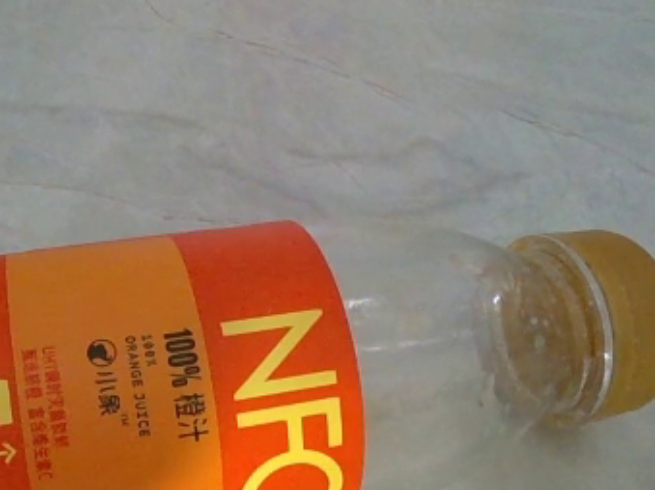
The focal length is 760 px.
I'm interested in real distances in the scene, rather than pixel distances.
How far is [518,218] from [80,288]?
142 millimetres

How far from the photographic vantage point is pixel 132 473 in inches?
4.20

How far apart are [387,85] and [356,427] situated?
16.1 cm

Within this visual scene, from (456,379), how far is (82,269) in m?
0.087

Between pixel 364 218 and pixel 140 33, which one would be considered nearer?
pixel 364 218

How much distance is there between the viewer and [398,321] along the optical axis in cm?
17.6

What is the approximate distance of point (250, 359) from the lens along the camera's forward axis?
11.4 centimetres

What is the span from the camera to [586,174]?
0.238 meters

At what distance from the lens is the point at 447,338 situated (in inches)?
6.58

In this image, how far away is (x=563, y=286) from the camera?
155mm

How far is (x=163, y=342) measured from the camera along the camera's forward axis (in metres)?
0.111

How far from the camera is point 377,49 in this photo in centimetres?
27.0

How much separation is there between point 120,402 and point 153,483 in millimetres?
13

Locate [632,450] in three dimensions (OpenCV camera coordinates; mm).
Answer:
(68, 46, 176)

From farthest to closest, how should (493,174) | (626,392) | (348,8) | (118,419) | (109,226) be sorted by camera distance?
(348,8)
(493,174)
(109,226)
(626,392)
(118,419)

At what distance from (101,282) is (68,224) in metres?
0.093

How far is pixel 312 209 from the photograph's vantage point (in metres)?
0.215

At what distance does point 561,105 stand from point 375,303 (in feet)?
0.378

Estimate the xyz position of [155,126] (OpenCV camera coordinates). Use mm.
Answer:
(-53, -36, 231)

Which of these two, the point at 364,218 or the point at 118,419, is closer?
the point at 118,419

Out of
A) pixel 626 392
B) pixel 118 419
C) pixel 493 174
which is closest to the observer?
pixel 118 419

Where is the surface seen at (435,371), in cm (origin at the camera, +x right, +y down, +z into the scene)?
(2.3, 2.8, 16.9)

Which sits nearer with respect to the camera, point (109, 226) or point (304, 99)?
point (109, 226)
